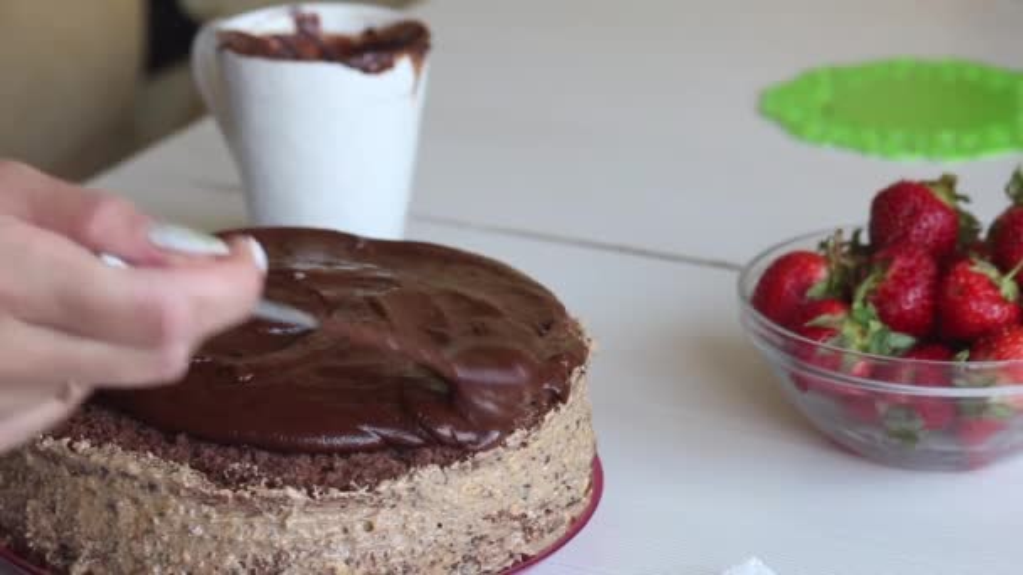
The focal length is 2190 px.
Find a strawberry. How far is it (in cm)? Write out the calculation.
Pixel: (806, 279)
Edges: (757, 310), (860, 246)
Span in pixels = √((860 - 757)² + (310 - 246)²) = 121 px
Real span ≈ 4.4 cm
Distance from the camera = focal length · real span / span in pixels = 2190 · 4.4 / 121 = 79.6 cm
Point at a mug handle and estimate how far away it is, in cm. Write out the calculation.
Pixel: (211, 76)
Edges: (202, 27), (229, 145)
Span in pixels = √((229 - 202)² + (145 - 27)²) = 121 px
Real span ≈ 5.0 cm
Distance from the camera = focal length · real span / span in pixels = 2190 · 5.0 / 121 = 90.5 cm
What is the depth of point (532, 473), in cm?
70.1
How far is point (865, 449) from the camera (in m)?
0.790
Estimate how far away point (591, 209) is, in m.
1.016
